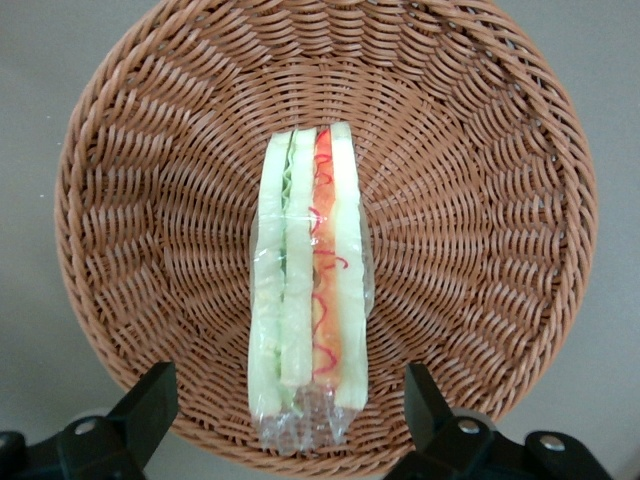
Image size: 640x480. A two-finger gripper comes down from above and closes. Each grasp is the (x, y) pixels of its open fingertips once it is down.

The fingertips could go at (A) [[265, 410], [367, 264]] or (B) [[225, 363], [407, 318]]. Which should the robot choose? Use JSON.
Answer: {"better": "B", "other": "slips"}

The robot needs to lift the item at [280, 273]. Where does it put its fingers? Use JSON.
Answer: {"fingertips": [[234, 296], [389, 309]]}

